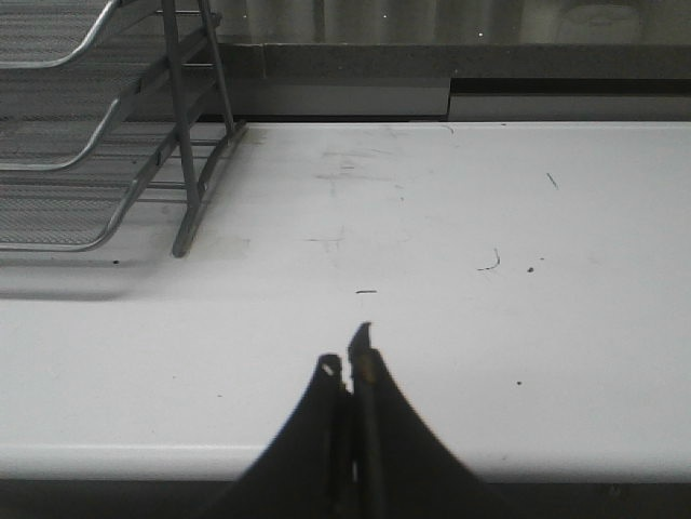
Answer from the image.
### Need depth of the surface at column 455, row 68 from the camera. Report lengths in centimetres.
62.3 centimetres

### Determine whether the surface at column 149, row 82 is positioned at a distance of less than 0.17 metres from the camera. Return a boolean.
False

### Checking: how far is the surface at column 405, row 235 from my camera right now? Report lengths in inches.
17.9 inches

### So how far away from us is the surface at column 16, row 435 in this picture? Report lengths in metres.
0.289 metres

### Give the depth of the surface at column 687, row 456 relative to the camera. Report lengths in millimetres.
277 millimetres

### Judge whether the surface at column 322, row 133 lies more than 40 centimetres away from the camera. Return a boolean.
True

